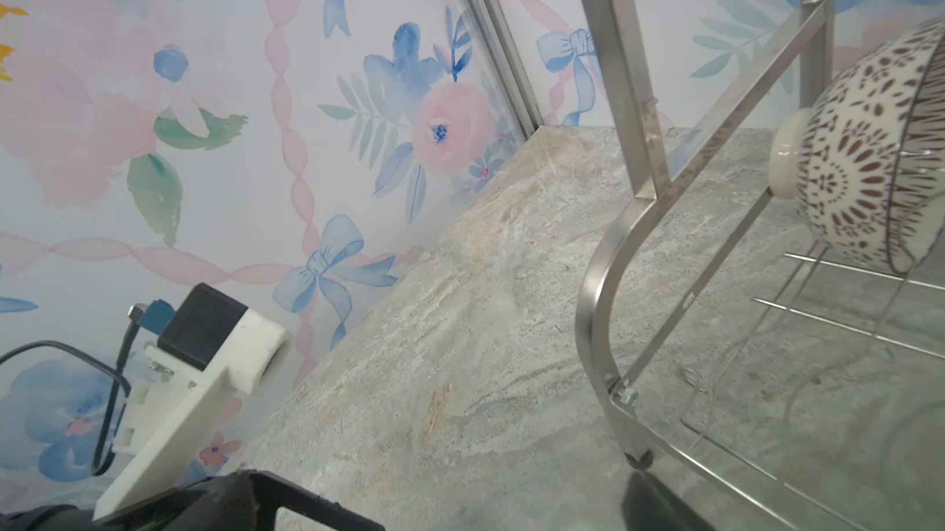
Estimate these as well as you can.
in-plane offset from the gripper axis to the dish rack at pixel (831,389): 22.5 cm to the right, then 7.1 cm down
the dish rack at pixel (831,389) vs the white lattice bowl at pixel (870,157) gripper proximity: the white lattice bowl
